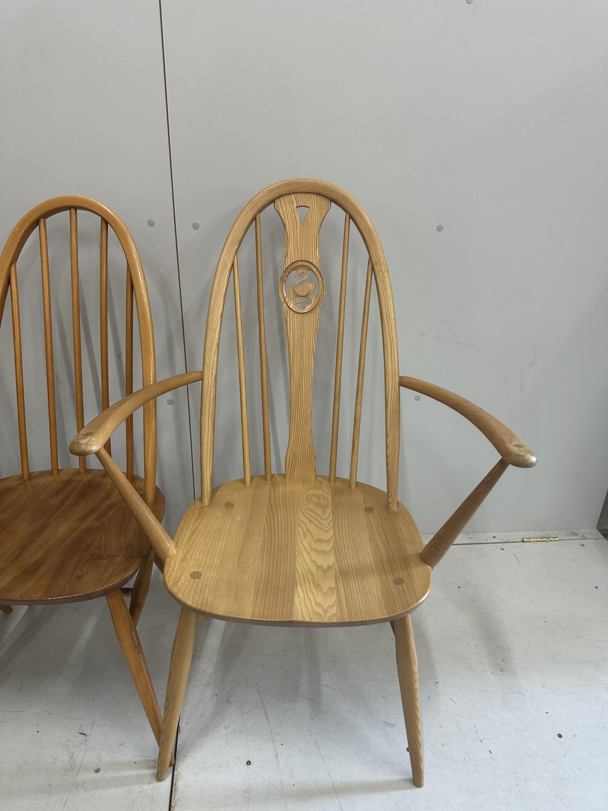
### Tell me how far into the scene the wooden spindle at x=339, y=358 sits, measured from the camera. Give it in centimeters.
The depth is 125.0 cm.

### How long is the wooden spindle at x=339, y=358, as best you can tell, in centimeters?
close to 50.0 cm

